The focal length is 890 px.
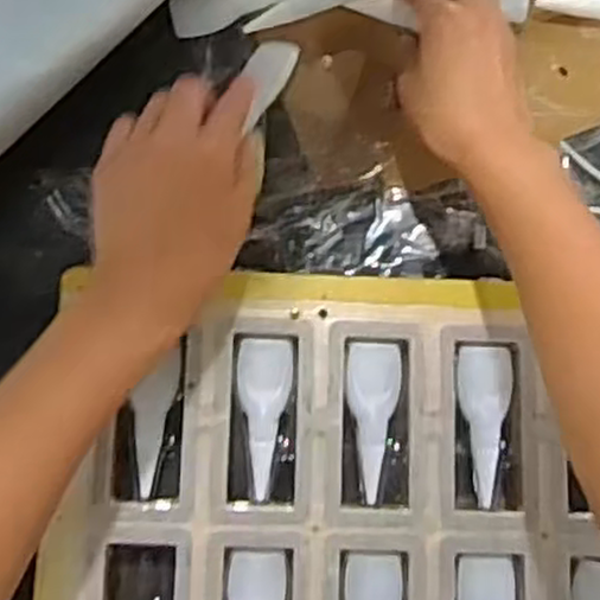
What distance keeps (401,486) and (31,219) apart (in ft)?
0.886

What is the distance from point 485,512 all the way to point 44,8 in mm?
363

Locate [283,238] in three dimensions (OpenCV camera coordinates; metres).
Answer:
(-0.010, -0.038, 0.542)

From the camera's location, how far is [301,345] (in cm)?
49.8

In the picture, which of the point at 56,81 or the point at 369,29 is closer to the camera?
the point at 56,81

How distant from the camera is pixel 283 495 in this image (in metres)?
0.495

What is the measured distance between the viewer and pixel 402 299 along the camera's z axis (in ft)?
1.656

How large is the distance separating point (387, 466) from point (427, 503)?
2.9 centimetres

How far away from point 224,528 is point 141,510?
4.5 cm

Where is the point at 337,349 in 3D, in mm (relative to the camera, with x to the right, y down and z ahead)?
(21, 27, 496)

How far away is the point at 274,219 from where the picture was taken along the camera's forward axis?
54.1 centimetres

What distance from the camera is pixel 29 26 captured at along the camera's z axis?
18.53 inches

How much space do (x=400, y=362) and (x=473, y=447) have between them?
62 millimetres

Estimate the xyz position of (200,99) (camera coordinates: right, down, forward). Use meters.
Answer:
(-0.050, -0.101, 0.439)

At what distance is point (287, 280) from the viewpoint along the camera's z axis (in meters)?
0.500

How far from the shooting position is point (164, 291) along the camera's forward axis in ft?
1.335

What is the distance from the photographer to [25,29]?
47.0cm

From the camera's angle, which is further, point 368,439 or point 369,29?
point 369,29

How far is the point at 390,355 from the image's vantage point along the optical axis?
0.505 metres

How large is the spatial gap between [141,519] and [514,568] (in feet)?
0.662
